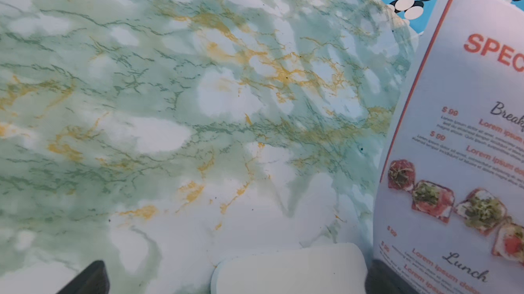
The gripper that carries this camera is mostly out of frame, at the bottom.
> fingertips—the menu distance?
187 mm
